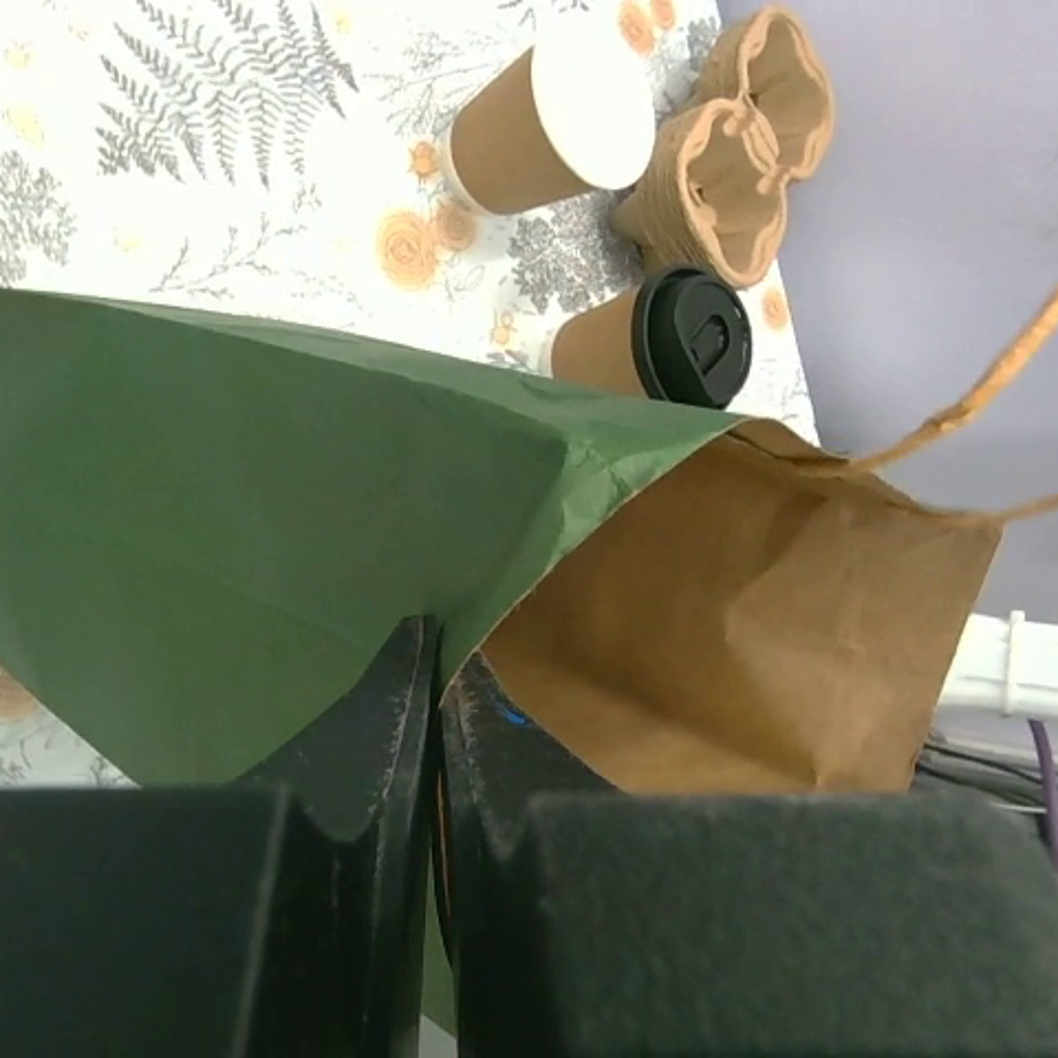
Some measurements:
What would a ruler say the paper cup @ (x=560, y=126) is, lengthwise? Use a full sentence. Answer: The maximum extent of the paper cup @ (x=560, y=126) is roughly 11.4 centimetres.
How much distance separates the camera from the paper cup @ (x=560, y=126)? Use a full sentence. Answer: The distance from the camera to the paper cup @ (x=560, y=126) is 42.2 centimetres.
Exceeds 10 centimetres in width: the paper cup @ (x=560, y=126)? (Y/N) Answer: N
